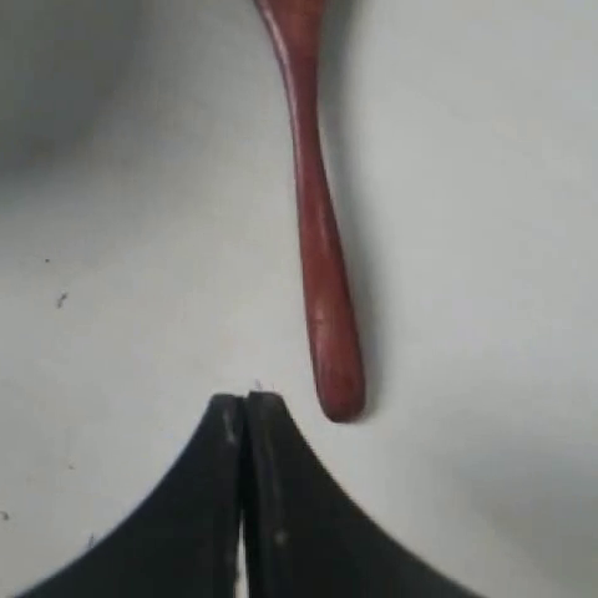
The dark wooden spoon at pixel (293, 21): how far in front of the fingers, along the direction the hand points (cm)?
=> 7 centimetres
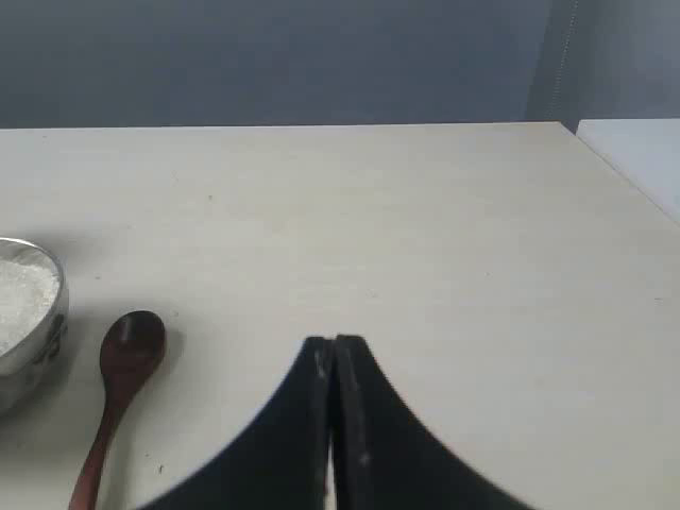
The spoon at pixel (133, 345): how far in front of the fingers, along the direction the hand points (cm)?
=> 19 centimetres
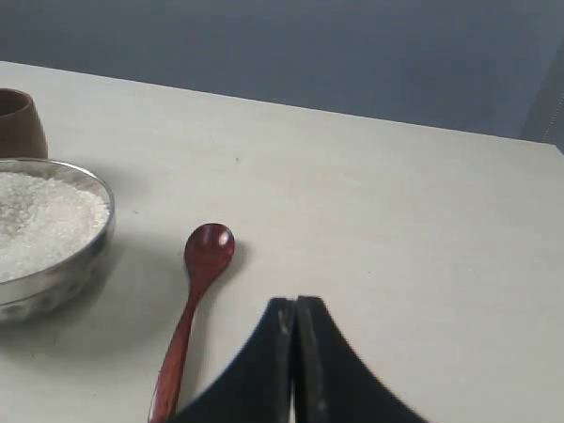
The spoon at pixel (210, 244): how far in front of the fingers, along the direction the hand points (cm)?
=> 24 centimetres
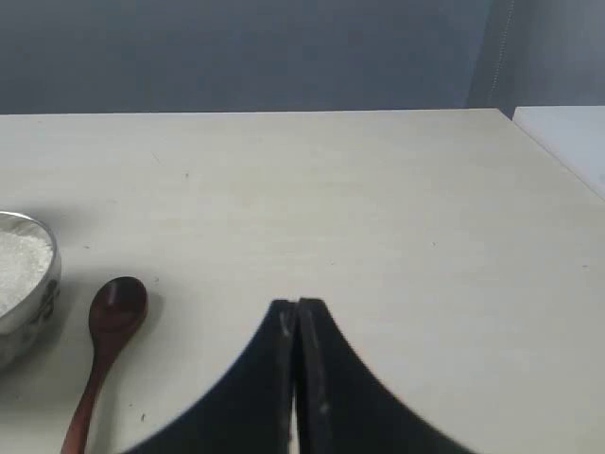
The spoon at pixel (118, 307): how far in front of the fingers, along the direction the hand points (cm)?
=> 19 centimetres
